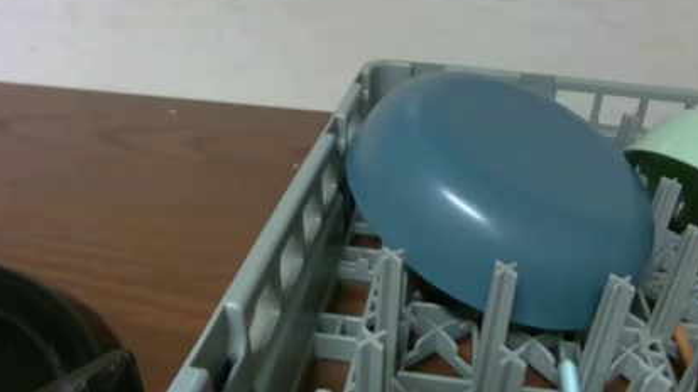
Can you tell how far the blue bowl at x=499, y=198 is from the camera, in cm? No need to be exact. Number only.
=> 27
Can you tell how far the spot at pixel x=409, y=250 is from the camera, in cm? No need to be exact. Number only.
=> 28
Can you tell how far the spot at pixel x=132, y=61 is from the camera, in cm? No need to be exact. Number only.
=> 65
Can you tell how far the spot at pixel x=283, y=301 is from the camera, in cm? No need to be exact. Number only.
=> 26
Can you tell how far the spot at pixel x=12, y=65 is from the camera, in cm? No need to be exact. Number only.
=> 68
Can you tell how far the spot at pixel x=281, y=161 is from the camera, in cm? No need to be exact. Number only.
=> 52
